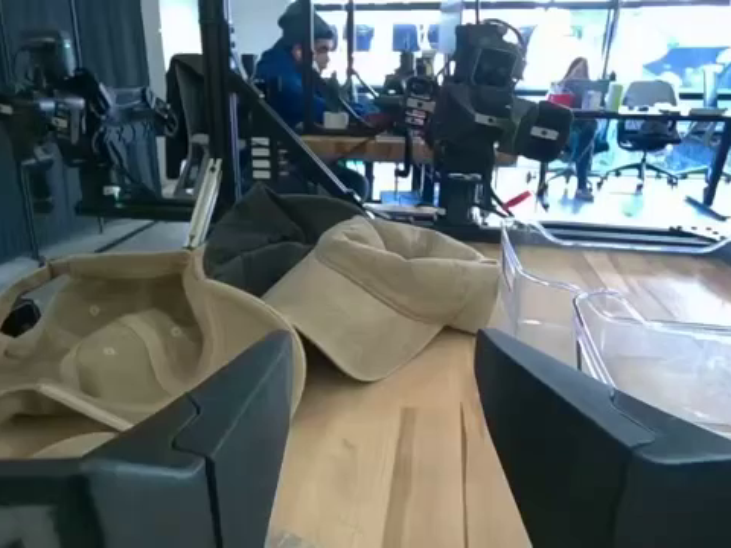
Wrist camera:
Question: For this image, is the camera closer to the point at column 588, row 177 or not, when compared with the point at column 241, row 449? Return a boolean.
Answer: False

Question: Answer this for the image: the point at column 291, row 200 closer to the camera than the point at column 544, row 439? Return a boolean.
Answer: False

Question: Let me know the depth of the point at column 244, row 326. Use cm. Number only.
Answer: 39.3

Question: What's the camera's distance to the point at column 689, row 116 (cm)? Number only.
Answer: 395.3

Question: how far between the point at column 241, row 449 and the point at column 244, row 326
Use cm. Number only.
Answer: 33.7

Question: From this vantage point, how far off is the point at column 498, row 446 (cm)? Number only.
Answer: 9.6

